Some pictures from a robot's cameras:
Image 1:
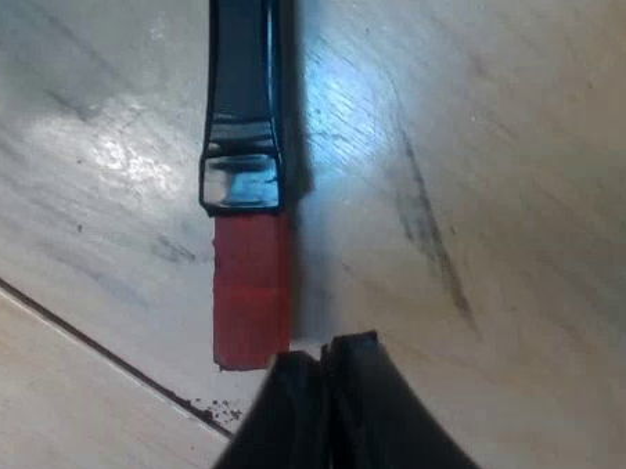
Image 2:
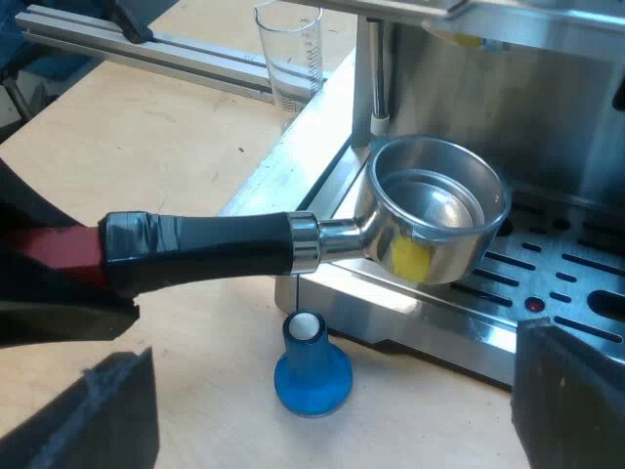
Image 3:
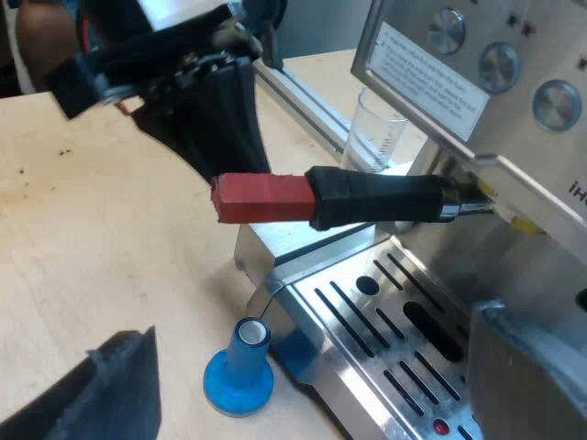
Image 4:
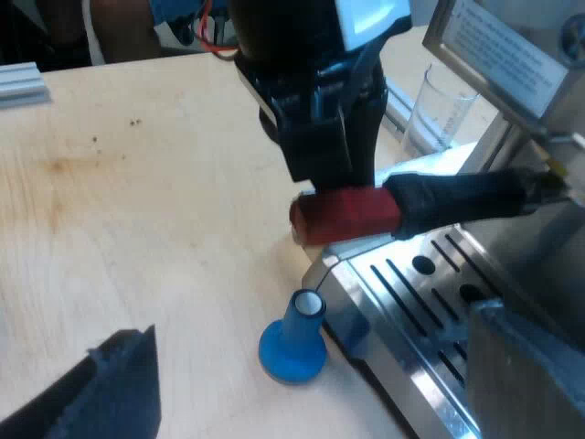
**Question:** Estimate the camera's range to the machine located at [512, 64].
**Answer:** Roughly 25.9 centimeters

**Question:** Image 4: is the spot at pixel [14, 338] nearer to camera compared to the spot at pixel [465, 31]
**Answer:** No

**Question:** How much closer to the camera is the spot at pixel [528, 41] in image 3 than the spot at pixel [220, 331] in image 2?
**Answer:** 19.7 centimeters

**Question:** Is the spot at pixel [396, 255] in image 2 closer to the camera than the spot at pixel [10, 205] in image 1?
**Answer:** Yes

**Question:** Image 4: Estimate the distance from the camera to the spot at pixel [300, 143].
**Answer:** Roughly 18.8 centimeters

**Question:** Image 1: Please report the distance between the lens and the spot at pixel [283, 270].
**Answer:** Roughly 24.7 centimeters

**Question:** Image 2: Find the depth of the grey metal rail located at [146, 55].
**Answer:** Roughly 62.6 centimeters

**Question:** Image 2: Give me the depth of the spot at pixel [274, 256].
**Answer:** Roughly 23.5 centimeters

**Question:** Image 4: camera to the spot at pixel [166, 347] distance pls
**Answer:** Roughly 40.6 centimeters

